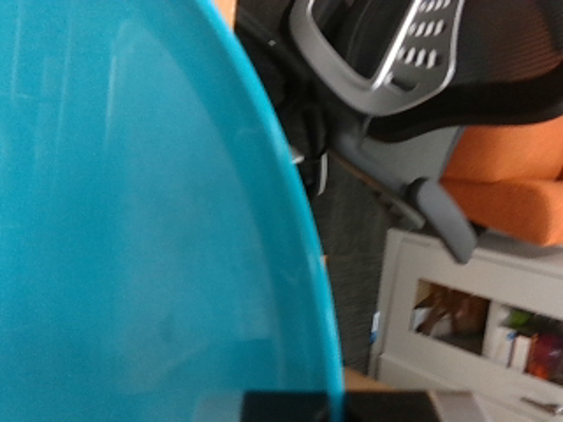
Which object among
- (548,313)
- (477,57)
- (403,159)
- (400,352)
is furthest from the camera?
(400,352)

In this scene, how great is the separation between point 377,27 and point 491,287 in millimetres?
1070

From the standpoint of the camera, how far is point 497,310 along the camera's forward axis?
1803 mm

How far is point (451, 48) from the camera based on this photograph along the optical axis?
0.785m

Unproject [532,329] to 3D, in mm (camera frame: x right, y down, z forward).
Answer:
(827, 411, 1858)

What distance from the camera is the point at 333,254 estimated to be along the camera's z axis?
1838 millimetres

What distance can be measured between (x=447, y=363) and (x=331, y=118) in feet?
4.131

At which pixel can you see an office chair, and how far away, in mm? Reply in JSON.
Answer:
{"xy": [396, 71], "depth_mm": 883}

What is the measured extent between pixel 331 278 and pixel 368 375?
1.683 ft

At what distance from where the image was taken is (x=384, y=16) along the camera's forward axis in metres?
1.067

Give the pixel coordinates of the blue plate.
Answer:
(141, 211)

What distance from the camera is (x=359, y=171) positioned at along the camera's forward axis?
0.961 m

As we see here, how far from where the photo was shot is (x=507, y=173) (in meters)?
1.680

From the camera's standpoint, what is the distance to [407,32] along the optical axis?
886 mm

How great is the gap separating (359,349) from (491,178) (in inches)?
32.67

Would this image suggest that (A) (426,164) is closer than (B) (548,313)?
Yes

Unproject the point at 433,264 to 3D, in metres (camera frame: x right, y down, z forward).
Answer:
(0.511, 0.196, 1.929)

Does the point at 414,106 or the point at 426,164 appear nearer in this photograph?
the point at 414,106

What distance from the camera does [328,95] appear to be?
95.5 cm
